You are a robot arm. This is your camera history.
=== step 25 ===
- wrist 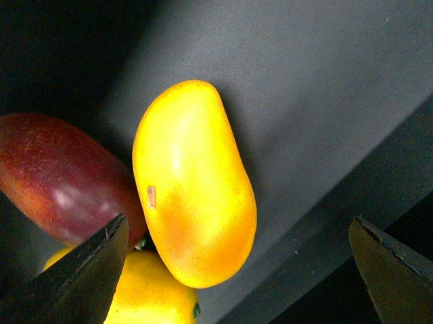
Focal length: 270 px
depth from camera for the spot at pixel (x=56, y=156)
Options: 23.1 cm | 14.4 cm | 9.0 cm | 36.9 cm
14.4 cm

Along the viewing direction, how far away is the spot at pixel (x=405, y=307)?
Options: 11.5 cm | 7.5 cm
7.5 cm

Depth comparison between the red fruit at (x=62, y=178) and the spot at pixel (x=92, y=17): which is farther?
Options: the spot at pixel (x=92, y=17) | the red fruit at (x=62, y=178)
the spot at pixel (x=92, y=17)

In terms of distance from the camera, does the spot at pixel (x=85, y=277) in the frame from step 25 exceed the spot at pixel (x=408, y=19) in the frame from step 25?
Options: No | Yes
No

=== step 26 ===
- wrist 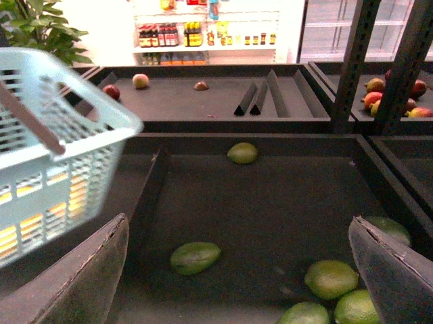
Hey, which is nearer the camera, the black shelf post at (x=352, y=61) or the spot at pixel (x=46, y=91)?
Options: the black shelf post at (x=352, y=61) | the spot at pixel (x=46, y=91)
the spot at pixel (x=46, y=91)

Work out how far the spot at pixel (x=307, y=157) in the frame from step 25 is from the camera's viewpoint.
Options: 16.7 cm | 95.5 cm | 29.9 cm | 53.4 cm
16.7 cm

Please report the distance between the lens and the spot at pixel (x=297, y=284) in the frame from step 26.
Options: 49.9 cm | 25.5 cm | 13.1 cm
49.9 cm

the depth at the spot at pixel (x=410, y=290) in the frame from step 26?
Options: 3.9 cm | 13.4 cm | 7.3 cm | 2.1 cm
7.3 cm

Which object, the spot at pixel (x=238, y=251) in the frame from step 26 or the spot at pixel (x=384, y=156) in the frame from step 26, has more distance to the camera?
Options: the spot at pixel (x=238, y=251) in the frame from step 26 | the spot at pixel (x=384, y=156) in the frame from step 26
the spot at pixel (x=384, y=156) in the frame from step 26

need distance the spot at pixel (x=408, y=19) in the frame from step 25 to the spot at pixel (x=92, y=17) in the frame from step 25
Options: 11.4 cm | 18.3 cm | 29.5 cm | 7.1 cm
18.3 cm

